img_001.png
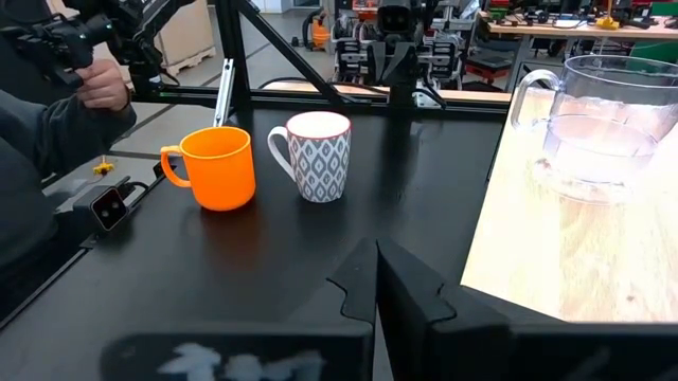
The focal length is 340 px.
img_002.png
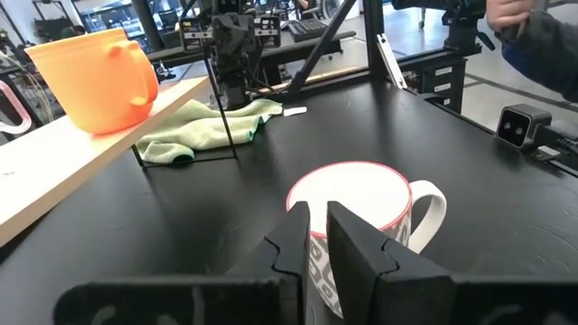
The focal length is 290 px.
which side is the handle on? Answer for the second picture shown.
Right
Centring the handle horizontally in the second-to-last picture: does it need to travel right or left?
Right
